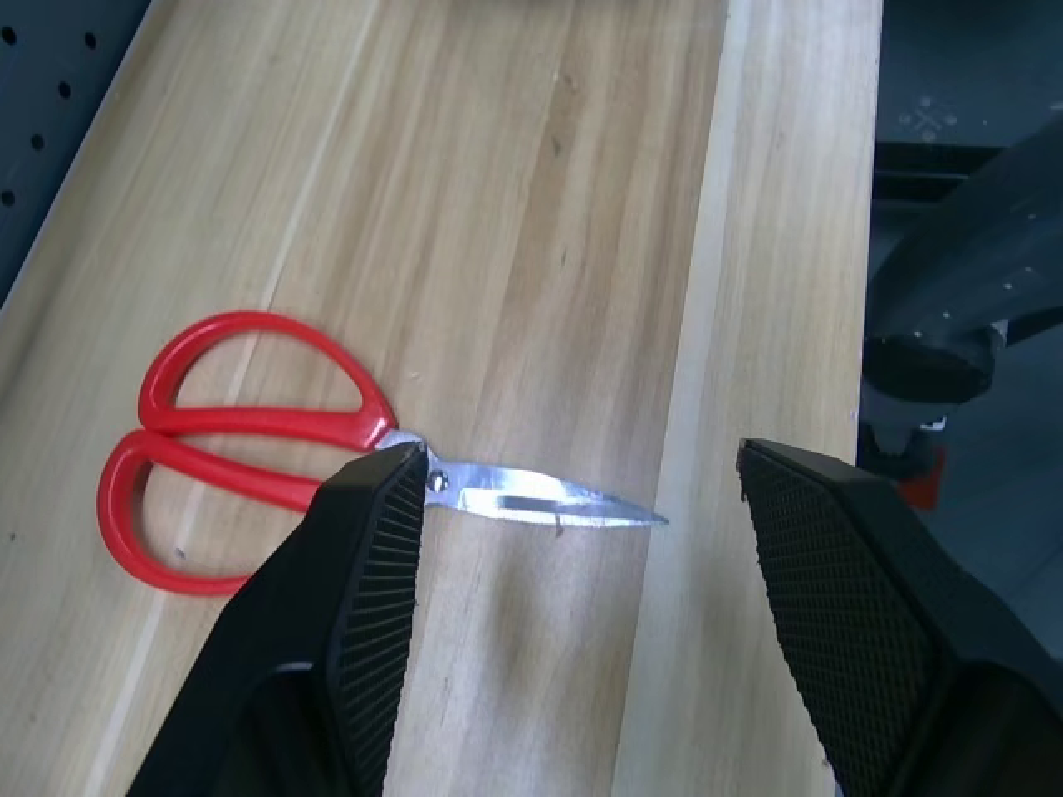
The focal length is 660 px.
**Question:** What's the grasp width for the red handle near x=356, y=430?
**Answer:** ~39 mm.

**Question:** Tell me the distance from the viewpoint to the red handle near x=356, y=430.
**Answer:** ~194 mm.

